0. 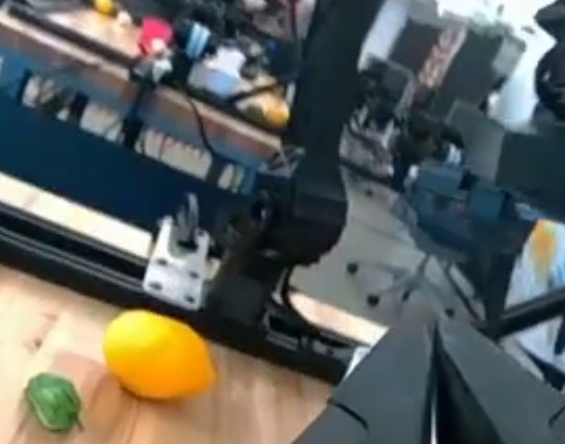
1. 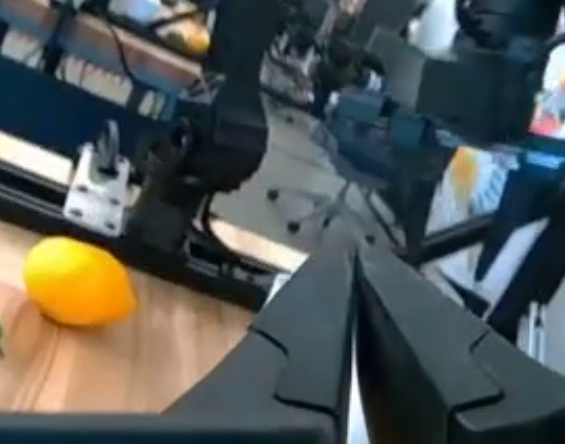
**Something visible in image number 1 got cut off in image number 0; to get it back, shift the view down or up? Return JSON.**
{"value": "down"}

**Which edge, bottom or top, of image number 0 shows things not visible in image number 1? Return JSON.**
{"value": "top"}

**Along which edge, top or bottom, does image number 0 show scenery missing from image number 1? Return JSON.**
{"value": "top"}

